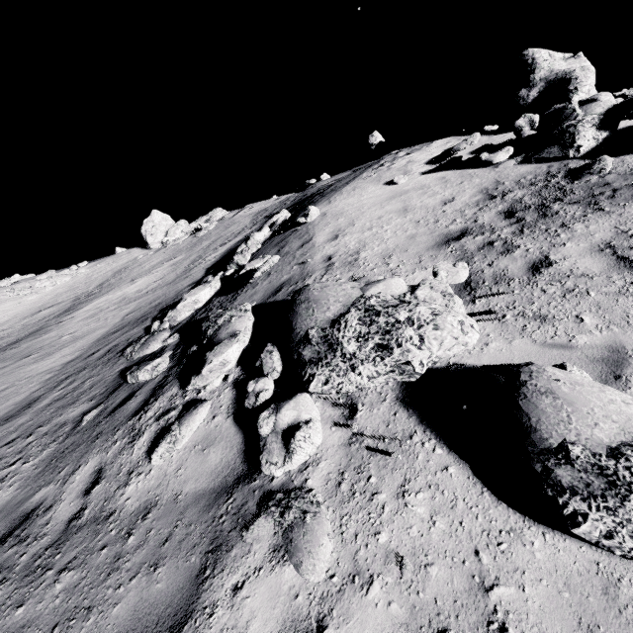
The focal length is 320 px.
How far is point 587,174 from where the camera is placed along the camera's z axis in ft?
23.7

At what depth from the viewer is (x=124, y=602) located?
3113 mm

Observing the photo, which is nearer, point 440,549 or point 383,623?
point 383,623

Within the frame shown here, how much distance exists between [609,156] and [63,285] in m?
36.2

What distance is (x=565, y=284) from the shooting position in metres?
4.68

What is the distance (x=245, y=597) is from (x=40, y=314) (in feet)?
90.4

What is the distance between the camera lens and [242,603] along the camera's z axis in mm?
2729

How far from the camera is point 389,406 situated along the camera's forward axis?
4.01 m

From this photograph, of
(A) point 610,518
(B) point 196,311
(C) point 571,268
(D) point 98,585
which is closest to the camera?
(A) point 610,518

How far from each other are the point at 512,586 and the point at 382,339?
2.39m

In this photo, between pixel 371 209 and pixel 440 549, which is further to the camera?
pixel 371 209

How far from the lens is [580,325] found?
3984 mm

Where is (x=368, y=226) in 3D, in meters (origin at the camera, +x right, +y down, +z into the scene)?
(1.43, -2.49, 8.70)

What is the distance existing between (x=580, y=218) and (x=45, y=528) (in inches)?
406

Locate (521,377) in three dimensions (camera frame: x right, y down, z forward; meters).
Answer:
(2.06, 0.61, 3.18)

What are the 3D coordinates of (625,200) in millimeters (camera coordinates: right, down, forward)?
(5924, -2228, 6066)

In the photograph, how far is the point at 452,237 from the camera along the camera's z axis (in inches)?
271

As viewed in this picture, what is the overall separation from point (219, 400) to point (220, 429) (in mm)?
602

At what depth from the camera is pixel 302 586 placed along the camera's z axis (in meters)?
2.71

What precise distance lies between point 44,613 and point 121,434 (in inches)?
95.7

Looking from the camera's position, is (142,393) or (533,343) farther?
(142,393)

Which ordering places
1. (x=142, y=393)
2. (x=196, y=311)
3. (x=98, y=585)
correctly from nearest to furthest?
(x=98, y=585), (x=142, y=393), (x=196, y=311)

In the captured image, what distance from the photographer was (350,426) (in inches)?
156
